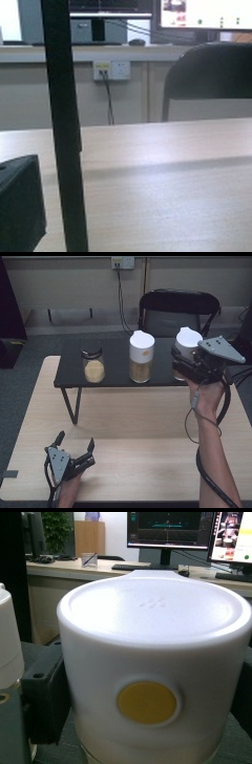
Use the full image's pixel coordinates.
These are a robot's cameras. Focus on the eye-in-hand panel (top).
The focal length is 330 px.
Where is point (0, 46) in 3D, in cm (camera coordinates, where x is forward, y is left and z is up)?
(145.8, 51.7, 33.0)

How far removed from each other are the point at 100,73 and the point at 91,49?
0.367 feet

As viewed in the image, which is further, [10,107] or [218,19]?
[218,19]

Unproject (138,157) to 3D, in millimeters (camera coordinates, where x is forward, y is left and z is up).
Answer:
(399, -16, -38)

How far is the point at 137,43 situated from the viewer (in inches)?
64.11

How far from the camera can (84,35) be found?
1920 mm

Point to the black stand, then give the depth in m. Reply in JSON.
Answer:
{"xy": [67, 116], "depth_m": 0.175}

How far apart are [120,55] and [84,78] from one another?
7.67 inches

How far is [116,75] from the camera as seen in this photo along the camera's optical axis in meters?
1.541

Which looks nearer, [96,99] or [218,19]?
[96,99]

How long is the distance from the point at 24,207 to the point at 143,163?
0.976 feet

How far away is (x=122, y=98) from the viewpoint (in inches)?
62.32

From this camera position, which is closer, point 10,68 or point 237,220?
point 237,220

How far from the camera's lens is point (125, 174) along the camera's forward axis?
348 mm

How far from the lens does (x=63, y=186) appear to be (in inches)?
7.24

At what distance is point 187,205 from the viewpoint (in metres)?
0.276

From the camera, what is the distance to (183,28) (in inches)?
71.66

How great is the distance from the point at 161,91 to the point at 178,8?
517 mm
